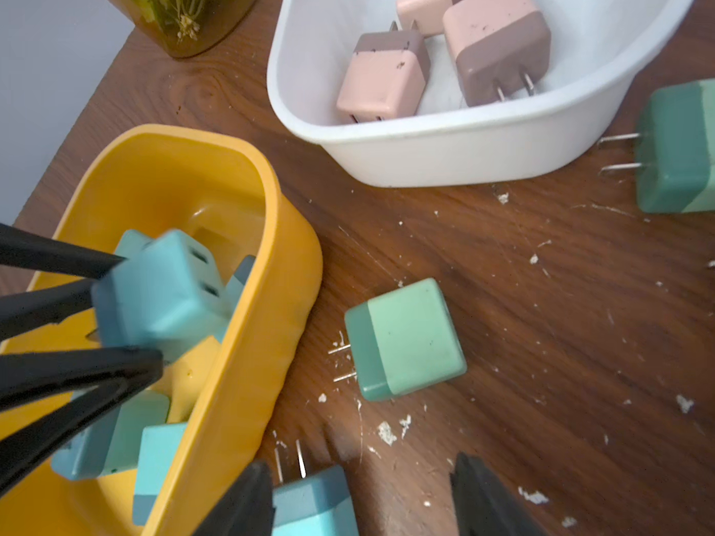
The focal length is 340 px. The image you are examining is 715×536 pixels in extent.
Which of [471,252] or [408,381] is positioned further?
[471,252]

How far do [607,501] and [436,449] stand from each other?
6.5cm

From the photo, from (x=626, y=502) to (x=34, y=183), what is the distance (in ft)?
2.00

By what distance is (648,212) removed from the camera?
14.9cm

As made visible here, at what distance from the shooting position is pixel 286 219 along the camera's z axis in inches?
6.19

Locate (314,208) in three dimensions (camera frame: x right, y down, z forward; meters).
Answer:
(-0.028, -0.037, 0.231)

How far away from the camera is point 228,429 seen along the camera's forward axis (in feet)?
0.51

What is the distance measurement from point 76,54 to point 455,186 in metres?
0.47

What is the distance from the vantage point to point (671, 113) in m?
0.14

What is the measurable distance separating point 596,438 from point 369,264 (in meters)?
0.13

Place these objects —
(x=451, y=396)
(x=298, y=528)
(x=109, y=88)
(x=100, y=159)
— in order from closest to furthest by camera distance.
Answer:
1. (x=298, y=528)
2. (x=451, y=396)
3. (x=100, y=159)
4. (x=109, y=88)

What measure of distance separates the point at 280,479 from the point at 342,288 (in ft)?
0.34

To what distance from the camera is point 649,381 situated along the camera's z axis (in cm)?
13.7

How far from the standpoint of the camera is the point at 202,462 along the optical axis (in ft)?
0.47

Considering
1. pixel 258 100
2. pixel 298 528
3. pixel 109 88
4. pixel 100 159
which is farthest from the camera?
pixel 109 88

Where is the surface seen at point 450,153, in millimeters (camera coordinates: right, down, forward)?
(40, -45, 150)

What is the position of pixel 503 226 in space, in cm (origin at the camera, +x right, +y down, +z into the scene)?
(7.5, -2.0, 17.9)

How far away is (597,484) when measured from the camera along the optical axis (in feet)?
0.43

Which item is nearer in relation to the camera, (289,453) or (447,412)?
(447,412)

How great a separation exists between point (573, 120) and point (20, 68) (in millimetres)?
530

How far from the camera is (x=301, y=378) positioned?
0.19 m

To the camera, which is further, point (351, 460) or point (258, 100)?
point (258, 100)

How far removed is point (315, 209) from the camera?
9.06 inches
